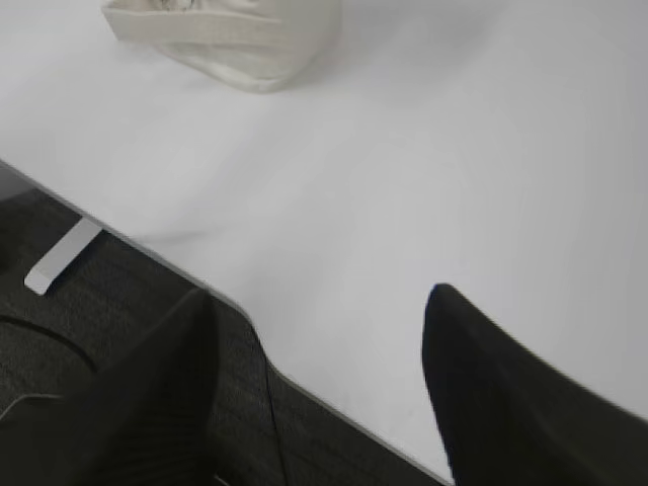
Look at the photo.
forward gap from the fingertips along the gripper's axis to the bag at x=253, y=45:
323 mm.
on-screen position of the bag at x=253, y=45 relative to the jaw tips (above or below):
Above.
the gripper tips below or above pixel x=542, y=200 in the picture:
Below.
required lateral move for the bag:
Left.
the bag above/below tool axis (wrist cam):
Up: 39 mm.
